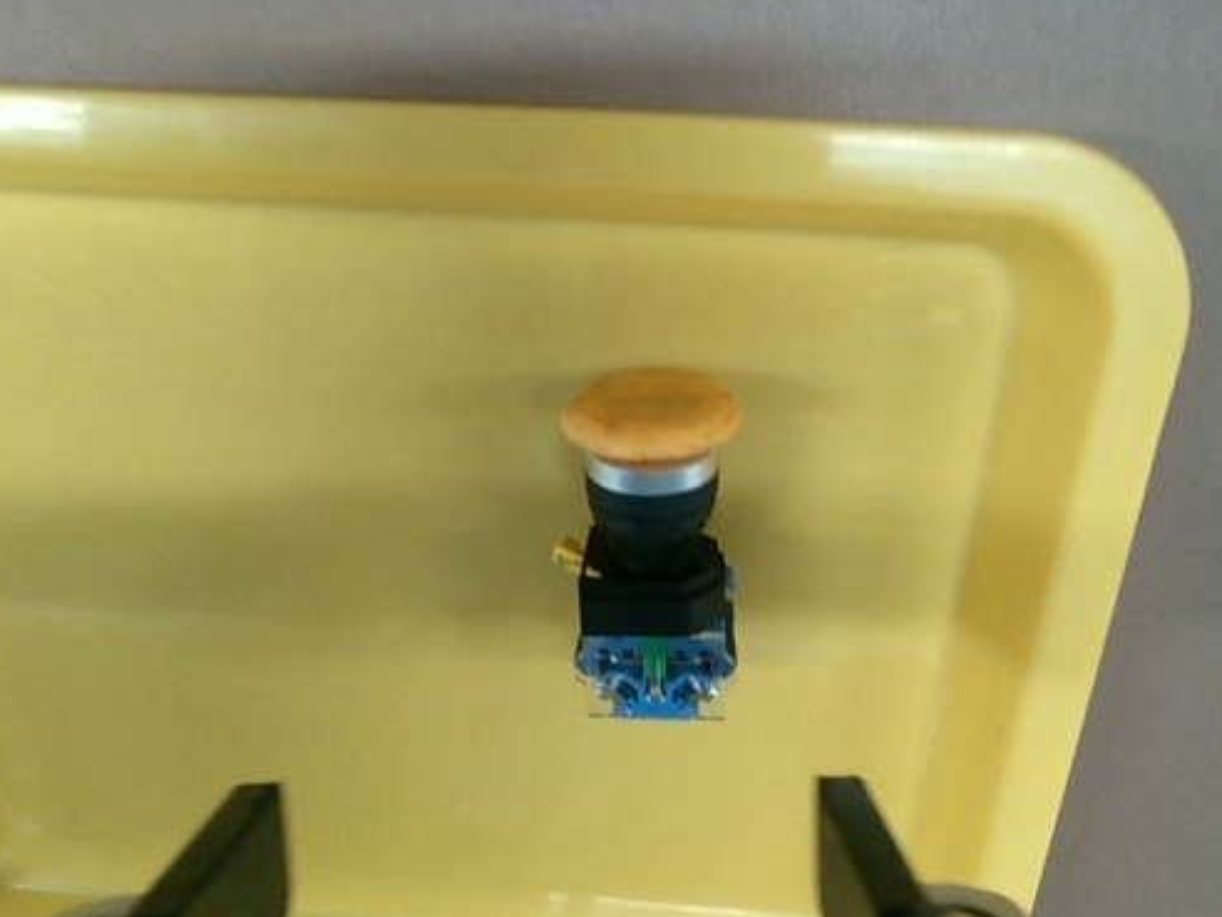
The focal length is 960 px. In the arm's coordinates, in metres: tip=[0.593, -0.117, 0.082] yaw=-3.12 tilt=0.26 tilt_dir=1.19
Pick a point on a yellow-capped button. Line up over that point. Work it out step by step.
Yellow-capped button: pixel (649, 535)
Going straight down, the gripper lands at: (588, 636)
Offset right in the picture ≈ 0.014 m
Offset up in the picture ≈ 0.024 m
Picture right, in the arm's axes = (cos(yaw), sin(yaw)) = (cos(-3.12), sin(-3.12)) = (-1.000, -0.022)
Picture up, in the arm's axes = (-sin(yaw), cos(yaw)) = (0.022, -1.000)
Move = offset right × picture right + offset up × picture up = 0.014 × (-1.000, -0.022) + 0.024 × (0.022, -1.000) = (-0.013, -0.024) m
Goal = tip + move = (0.593, -0.117) + (-0.013, -0.024) = (0.580, -0.141) m
Distance to move = √((-0.013)² + (-0.024)²) = 0.027 m
Lined up already (within 0.02 m)? 0.027 ≥ 0.02, so no
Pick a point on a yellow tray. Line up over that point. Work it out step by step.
Yellow tray: pixel (190, 500)
Going straight down, the gripper lands at: (588, 636)
Offset right in the picture ≈ -0.106 m
Offset up in the picture ≈ 0.016 m
Picture right, in the arm's axes = (cos(yaw), sin(yaw)) = (cos(-3.12), sin(-3.12)) = (-1.000, -0.022)
Picture up, in the arm's axes = (-sin(yaw), cos(yaw)) = (0.022, -1.000)
Move = offset right × picture right + offset up × picture up = -0.106 × (-1.000, -0.022) + 0.016 × (0.022, -1.000) = (0.106, -0.014) m
Goal = tip + move = (0.593, -0.117) + (0.106, -0.014) = (0.699, -0.131) m
Distance to move = √(0.106² + (-0.014)²) = 0.107 m
Lined up already (within 0.02 m)? 0.107 ≥ 0.02, so no
